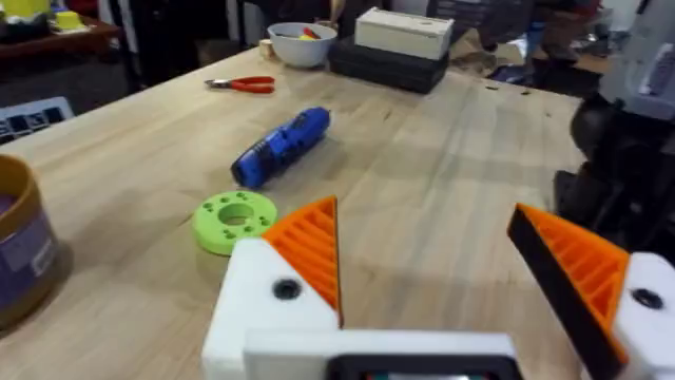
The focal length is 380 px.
(1) For this image, determine the depth of the spot at [537, 182].
Solution: Around 54.5 centimetres.
(2) How much further from the lens than the spot at [434, 261] is the spot at [175, 70]?
Solution: Approximately 214.5 centimetres.
(3) In this picture, how far from the camera is the spot at [60, 195]?
Solution: Its depth is about 44.2 centimetres.
(4) What's the z-distance of the spot at [244, 86] from the camera?
Solution: Looks like 72.9 centimetres.
